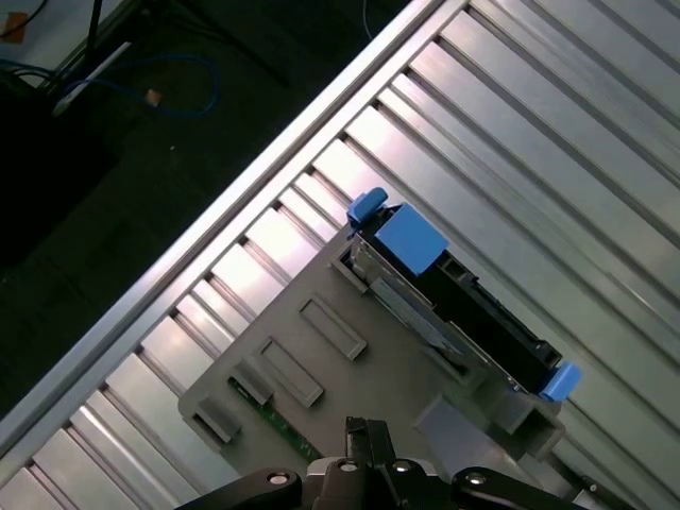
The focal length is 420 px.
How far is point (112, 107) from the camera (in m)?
1.201
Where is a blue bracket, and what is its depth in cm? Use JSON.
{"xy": [567, 374], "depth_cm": 16.8}
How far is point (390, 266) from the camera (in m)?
0.181
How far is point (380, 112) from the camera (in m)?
0.352
